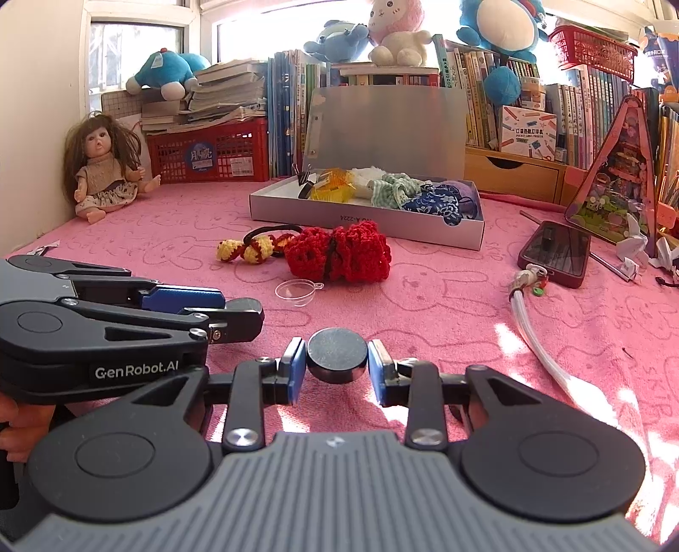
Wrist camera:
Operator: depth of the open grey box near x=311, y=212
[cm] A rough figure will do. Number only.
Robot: 39
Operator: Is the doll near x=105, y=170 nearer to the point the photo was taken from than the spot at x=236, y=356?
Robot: No
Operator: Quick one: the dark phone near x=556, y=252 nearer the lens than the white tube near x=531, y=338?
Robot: No
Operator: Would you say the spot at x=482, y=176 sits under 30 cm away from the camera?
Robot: No
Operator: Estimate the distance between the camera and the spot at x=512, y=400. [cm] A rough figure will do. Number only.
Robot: 7
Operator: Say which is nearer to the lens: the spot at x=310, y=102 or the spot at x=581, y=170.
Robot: spot at x=581, y=170
